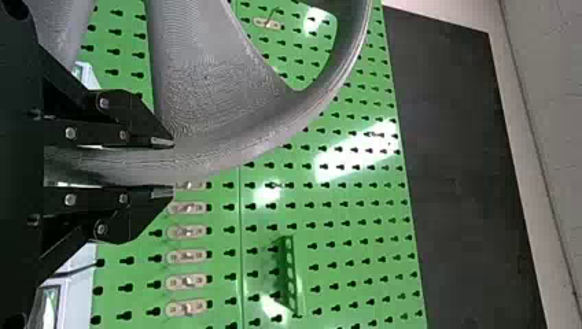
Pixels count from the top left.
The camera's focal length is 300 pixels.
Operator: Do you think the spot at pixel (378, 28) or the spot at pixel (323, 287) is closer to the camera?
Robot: spot at pixel (323, 287)
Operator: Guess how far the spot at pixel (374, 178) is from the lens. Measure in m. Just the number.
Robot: 0.828
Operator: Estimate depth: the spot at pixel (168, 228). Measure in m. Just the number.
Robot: 0.610
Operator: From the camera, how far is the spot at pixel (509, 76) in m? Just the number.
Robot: 1.369
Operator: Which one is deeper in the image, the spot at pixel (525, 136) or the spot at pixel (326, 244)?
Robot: spot at pixel (525, 136)
